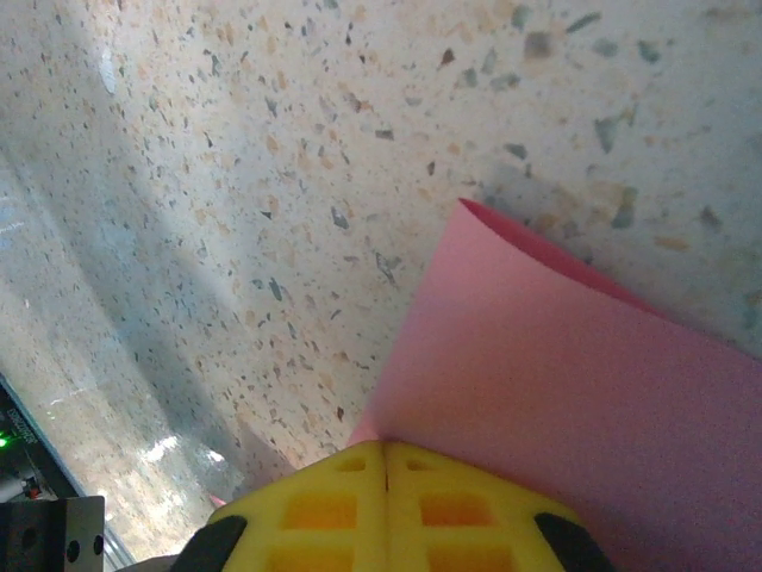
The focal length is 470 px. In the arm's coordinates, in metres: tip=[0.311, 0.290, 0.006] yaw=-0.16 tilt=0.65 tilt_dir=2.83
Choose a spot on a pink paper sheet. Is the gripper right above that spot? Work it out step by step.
Pink paper sheet: at (532, 372)
Going straight down, the gripper lands at: (390, 462)
Error right in the picture ≈ 0.027 m
Error up in the picture ≈ 0.033 m
Picture right, in the arm's axes = (cos(yaw), sin(yaw)) = (cos(-0.16), sin(-0.16)) = (0.987, -0.159)
Picture up, in the arm's axes = (-sin(yaw), cos(yaw)) = (0.159, 0.987)
Move = error right × picture right + error up × picture up = 0.027 × (0.987, -0.159) + 0.033 × (0.159, 0.987) = (0.032, 0.028) m
Goal = tip + move = (0.311, 0.290) + (0.032, 0.028) = (0.343, 0.318) m
Length of the move = √(0.032² + 0.028²) = 0.043 m
Lined up (within 0.02 m)? 0.043 ≥ 0.02, so no
